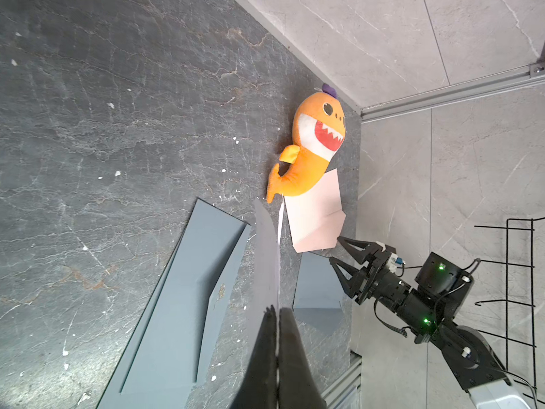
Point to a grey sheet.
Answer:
(266,254)

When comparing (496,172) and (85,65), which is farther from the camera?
(496,172)

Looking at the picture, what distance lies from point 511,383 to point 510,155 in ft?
1.555

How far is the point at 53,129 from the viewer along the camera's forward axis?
8.60 inches

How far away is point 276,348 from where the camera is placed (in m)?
0.077

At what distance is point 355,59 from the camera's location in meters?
0.527

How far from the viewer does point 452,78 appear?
1.860 feet

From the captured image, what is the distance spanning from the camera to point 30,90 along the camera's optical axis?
0.677ft

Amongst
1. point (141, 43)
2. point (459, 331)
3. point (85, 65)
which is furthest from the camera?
point (459, 331)

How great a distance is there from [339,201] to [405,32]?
37.1cm

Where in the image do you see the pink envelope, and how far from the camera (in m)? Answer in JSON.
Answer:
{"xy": [312, 215], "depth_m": 0.527}

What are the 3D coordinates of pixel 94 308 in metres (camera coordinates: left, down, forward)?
(0.185, 0.101, 0.246)

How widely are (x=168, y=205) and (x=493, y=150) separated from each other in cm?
74.4

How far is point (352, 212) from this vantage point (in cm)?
67.7

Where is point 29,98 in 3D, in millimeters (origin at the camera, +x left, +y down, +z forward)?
(218, -89, 206)

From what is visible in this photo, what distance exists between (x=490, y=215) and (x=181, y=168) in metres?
0.704

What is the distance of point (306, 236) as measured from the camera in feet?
1.677

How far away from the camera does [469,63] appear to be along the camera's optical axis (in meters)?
0.508

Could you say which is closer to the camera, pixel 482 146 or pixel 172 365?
pixel 172 365
